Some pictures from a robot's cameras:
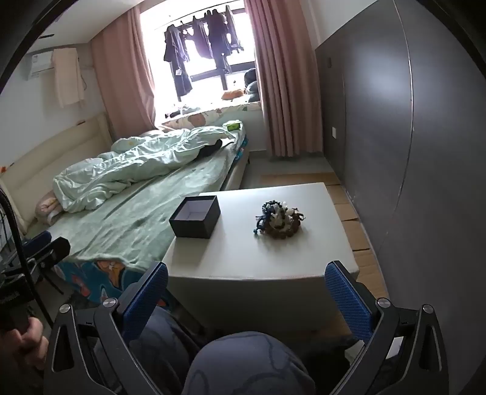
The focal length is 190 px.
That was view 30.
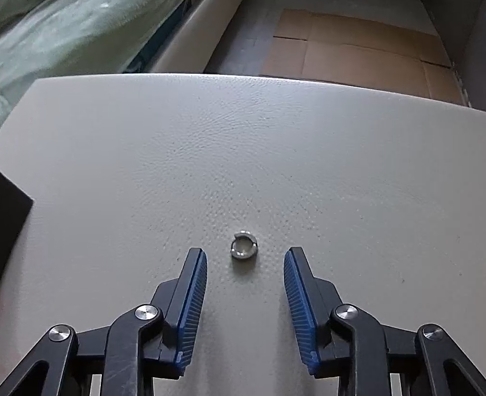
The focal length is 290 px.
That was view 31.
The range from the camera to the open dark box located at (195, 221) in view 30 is 430 millimetres.
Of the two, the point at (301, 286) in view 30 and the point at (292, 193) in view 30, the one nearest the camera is the point at (301, 286) in view 30.
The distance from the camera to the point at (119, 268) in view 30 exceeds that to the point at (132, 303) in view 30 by 353 millimetres.
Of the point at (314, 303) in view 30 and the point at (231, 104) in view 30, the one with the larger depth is the point at (231, 104) in view 30.
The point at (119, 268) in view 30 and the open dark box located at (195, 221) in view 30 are 272 millimetres apart.
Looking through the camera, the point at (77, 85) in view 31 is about 215 millimetres away.
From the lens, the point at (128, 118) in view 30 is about 1784 millimetres away.
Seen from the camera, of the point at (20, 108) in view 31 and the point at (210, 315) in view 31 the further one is the point at (20, 108) in view 31.
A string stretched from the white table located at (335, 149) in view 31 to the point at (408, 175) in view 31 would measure 44 millimetres.
